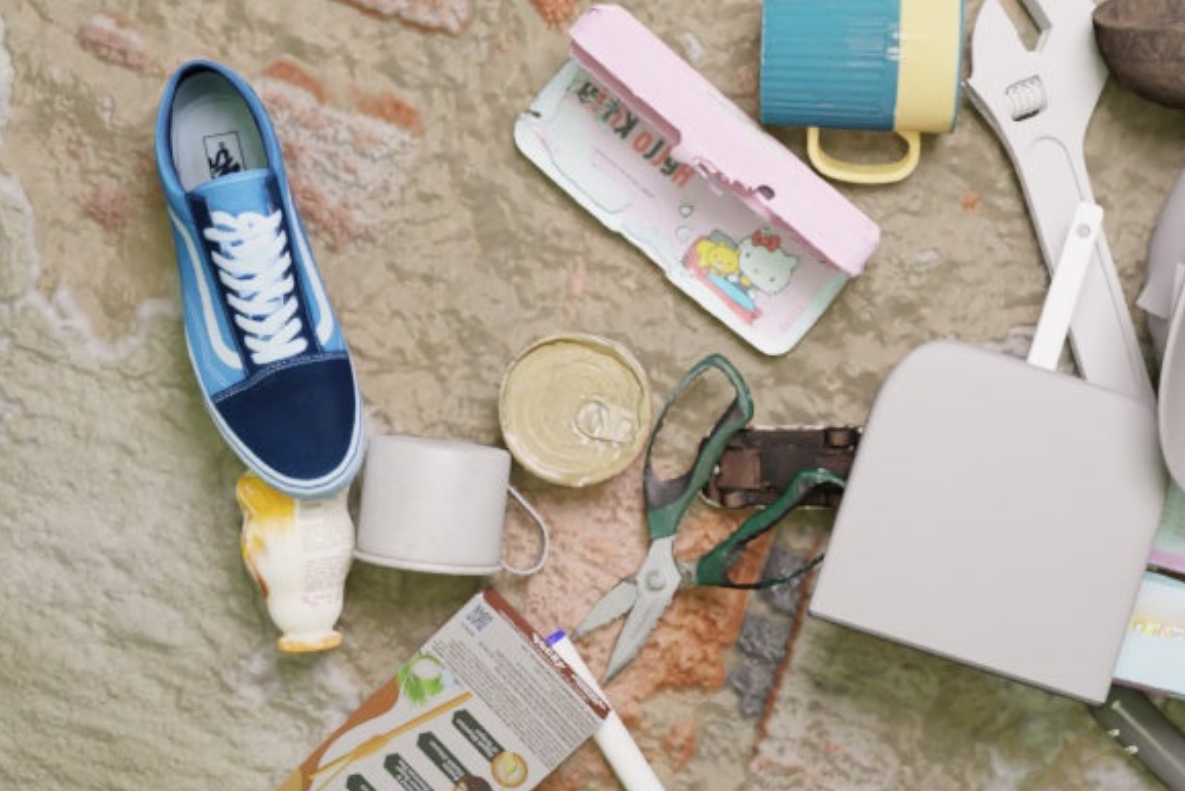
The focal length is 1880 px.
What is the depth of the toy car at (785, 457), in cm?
106.8
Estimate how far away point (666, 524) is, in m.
1.05
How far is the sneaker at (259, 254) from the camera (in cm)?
100.2
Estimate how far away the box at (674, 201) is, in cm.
103.1
